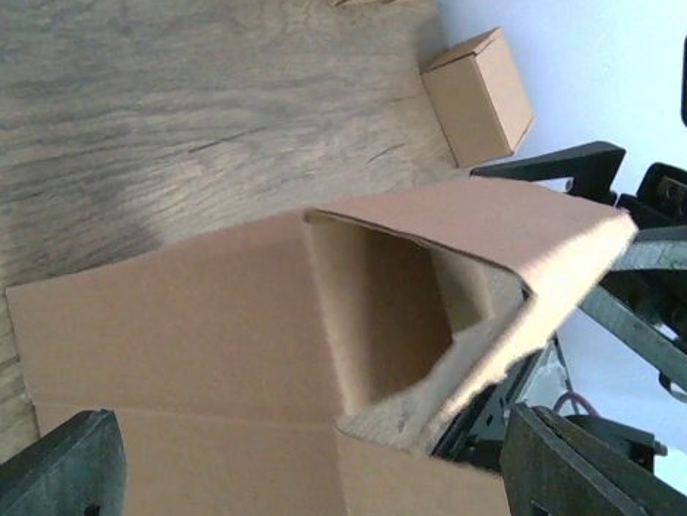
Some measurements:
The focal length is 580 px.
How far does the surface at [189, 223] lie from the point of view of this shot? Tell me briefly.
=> The surface at [189, 223] sits 33.0 centimeters from the camera.
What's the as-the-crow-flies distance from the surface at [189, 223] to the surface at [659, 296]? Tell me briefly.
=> distance from the surface at [189, 223] to the surface at [659, 296] is roughly 24.1 centimeters
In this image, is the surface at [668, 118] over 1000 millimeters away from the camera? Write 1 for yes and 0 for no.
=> 0
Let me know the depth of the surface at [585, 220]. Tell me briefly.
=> The depth of the surface at [585, 220] is 14.9 centimeters.
